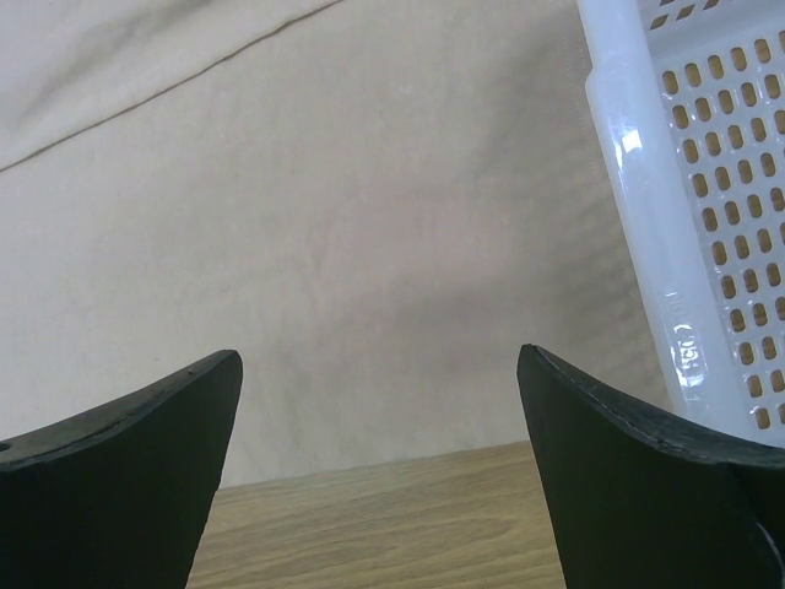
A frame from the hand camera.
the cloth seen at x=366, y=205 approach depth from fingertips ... 11.2cm
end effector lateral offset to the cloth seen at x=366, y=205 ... 0.9cm left
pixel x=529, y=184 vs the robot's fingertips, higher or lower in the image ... higher
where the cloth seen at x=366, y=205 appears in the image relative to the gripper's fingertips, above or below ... above
